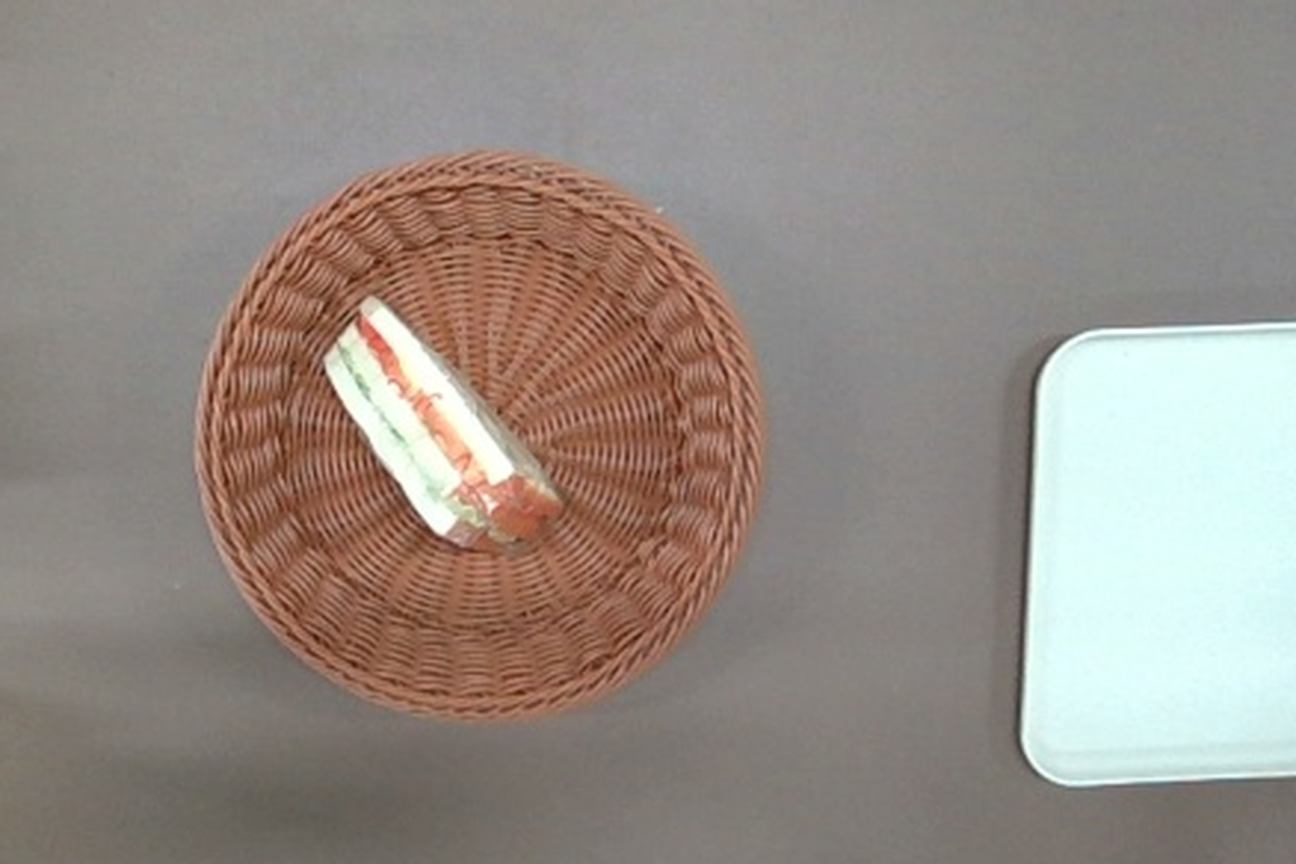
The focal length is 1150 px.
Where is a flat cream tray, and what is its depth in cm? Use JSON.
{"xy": [1244, 554], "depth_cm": 65.8}
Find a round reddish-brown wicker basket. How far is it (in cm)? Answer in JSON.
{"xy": [637, 303], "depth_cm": 61.2}
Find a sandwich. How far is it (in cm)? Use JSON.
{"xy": [439, 424], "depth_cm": 54.4}
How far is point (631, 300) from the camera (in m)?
0.61
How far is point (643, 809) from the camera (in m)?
0.69
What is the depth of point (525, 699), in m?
0.62
